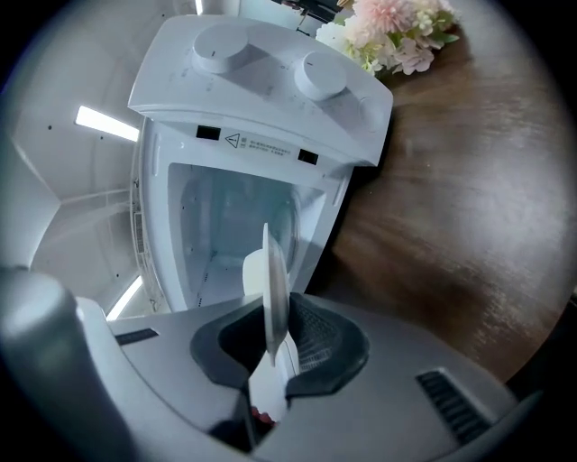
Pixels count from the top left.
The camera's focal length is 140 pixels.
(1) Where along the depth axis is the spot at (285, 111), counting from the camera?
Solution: About 88 mm
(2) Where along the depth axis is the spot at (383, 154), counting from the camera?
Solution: About 133 mm
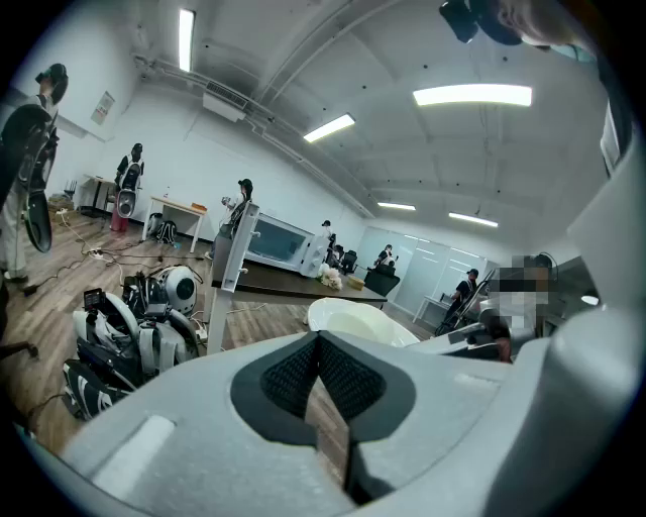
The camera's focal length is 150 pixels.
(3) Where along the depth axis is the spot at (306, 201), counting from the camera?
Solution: About 4223 mm
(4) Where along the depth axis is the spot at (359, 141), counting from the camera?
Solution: About 3212 mm
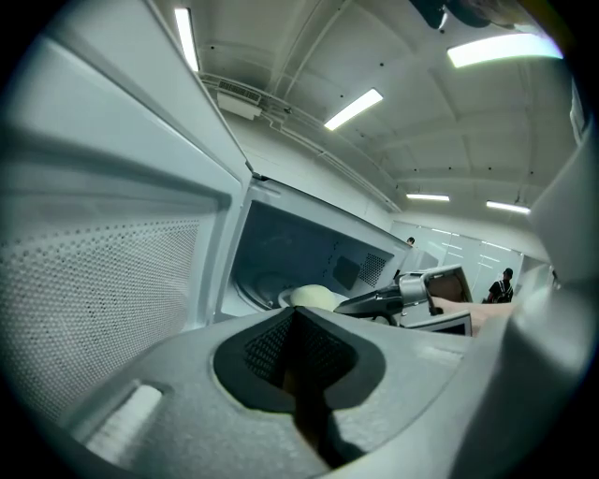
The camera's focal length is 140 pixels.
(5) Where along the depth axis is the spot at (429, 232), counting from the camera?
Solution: About 3369 mm
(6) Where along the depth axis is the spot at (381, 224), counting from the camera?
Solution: About 4485 mm
